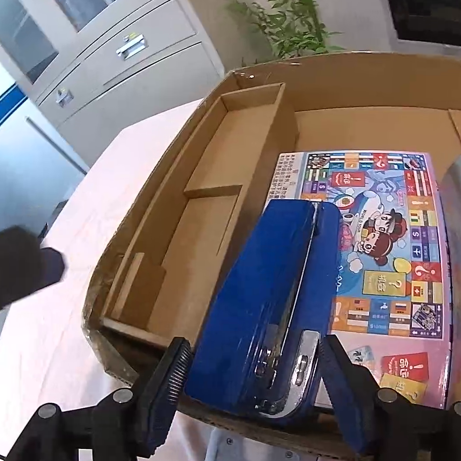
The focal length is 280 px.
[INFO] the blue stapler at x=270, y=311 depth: 119mm.
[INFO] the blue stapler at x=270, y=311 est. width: 55mm.
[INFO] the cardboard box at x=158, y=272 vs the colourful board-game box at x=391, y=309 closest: The colourful board-game box.
